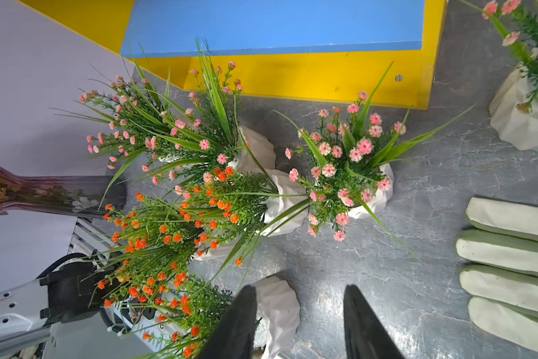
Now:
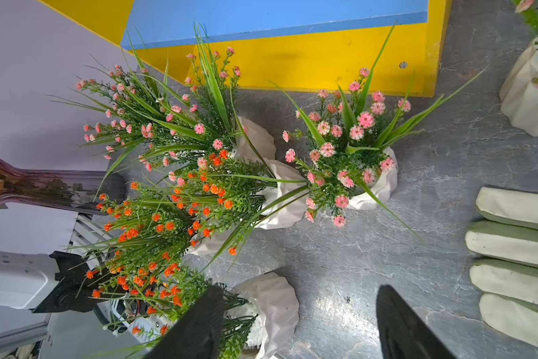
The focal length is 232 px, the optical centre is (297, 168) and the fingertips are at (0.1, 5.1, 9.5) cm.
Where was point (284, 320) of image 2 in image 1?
[286, 322]
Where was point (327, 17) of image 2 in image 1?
[326, 40]
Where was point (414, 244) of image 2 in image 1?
[408, 250]
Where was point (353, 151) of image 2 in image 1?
[352, 174]
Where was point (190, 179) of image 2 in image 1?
[196, 193]
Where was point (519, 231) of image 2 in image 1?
[505, 239]
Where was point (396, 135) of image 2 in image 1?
[392, 157]
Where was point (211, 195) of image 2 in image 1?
[217, 210]
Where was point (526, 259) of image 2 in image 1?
[511, 265]
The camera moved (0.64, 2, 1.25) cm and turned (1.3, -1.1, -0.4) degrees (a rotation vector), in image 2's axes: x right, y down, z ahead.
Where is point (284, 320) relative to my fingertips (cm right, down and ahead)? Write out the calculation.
Same point in image 1: (286, 322)
Lens distortion: small, but non-square pixels can throw off triangulation
Estimated depth ≈ 28.9 cm
Right of the camera ≈ -1.7 cm
Down from the camera ≈ 17.6 cm
From the fingertips = (right, down, depth) - fingertips = (-1.7, 17.6, 28.9) - (0.1, 5.1, 9.5) = (-1.8, 12.5, 19.4) cm
Is that point where the fingertips would close? no
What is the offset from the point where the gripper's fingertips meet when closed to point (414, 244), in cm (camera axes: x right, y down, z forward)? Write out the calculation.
Same point in image 1: (408, 250)
Lens distortion: small, but non-square pixels can throw off triangulation
Estimated depth ≈ 27.9 cm
Right of the camera ≈ 14.1 cm
Down from the camera ≈ 8.5 cm
From the fingertips = (right, down, depth) - fingertips = (14.1, 8.5, 27.9) - (0.1, 5.1, 9.5) = (14.0, 3.4, 18.4) cm
Is that point where the fingertips would close? no
